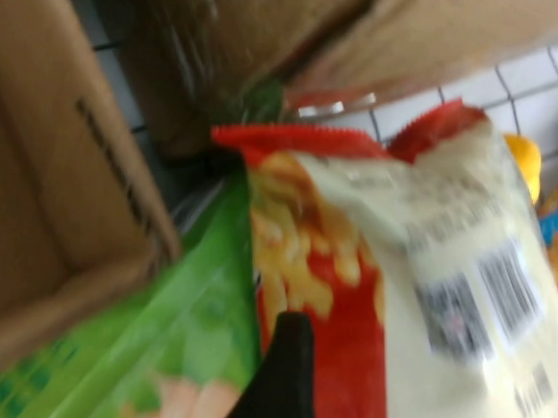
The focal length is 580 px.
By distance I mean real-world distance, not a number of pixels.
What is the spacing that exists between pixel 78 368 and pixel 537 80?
0.35 metres

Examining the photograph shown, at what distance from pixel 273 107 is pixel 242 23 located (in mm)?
26

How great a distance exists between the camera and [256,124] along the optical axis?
0.19 metres

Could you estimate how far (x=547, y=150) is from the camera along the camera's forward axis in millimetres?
393

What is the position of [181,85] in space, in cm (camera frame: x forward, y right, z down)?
(23.1, -3.9, -4.9)

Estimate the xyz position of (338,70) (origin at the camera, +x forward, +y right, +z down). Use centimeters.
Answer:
(15.0, 1.5, -3.6)

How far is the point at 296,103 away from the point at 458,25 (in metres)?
0.05

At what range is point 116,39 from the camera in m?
0.27

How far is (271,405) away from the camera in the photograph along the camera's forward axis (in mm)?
78

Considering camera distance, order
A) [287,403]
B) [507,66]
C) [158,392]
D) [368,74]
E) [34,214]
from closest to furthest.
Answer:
1. [287,403]
2. [368,74]
3. [158,392]
4. [34,214]
5. [507,66]

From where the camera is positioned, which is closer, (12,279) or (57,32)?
(57,32)

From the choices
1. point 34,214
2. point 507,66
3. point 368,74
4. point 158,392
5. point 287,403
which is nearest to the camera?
point 287,403

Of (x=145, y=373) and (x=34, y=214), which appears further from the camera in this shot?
(x=34, y=214)

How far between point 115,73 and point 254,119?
0.12 meters

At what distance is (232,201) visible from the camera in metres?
0.22

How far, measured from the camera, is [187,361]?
200 mm

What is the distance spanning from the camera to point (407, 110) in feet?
1.17

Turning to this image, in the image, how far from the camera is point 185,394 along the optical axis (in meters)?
0.20

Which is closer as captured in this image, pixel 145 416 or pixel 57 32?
pixel 57 32

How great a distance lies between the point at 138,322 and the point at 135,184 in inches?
3.12

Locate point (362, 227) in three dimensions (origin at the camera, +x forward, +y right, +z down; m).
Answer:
(0.176, 0.025, 0.006)

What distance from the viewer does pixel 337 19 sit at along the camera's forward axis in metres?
0.13
